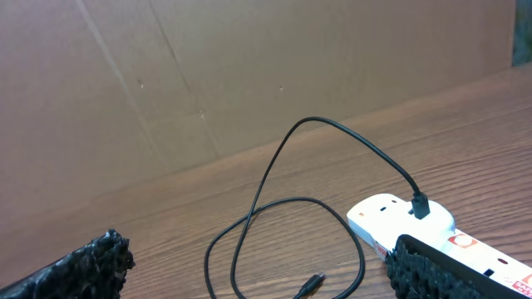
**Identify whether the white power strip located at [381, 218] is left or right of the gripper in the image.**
right

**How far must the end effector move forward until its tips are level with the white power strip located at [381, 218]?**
15.8cm

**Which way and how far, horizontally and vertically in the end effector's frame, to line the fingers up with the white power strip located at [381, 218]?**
12.4cm right, 11.6cm down

